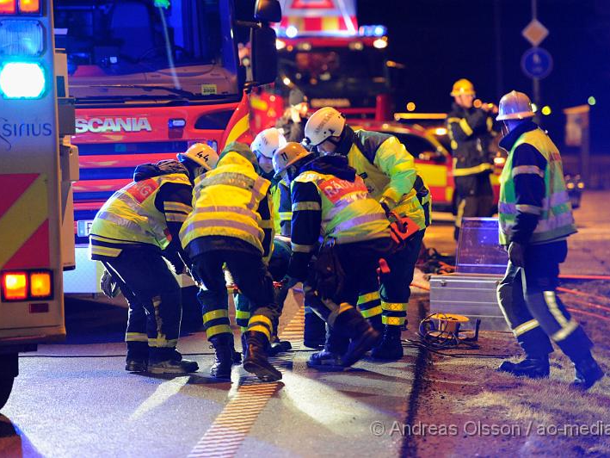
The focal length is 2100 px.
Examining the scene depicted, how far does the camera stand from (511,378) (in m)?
14.0

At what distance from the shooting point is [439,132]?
1364 inches

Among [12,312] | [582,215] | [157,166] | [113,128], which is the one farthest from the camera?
[582,215]

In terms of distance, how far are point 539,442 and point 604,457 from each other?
55 cm

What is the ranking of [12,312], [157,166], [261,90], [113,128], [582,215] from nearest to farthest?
1. [12,312]
2. [157,166]
3. [113,128]
4. [261,90]
5. [582,215]

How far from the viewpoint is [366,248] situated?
47.1ft

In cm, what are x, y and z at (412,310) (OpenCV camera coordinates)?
(99, 75, 1928)

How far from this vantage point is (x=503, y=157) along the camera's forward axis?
32020 millimetres

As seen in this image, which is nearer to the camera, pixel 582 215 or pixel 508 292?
pixel 508 292

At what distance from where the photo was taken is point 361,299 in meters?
15.3

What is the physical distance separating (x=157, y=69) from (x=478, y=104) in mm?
10015

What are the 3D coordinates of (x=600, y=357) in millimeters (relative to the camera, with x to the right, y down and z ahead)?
(2188, 951, 15531)

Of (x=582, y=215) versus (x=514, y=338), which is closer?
(x=514, y=338)

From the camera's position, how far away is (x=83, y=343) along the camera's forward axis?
1660cm

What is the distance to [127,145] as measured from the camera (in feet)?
58.8

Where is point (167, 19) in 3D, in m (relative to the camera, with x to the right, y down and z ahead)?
(-1.22, -1.86, 18.69)

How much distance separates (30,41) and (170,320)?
3942mm

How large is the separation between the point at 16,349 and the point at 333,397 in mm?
2710

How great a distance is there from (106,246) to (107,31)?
15.7 feet

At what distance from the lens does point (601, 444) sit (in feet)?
36.4

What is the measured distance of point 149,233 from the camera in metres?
14.4

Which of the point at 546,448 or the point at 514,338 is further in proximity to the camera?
the point at 514,338

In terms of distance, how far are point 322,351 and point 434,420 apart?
306 cm
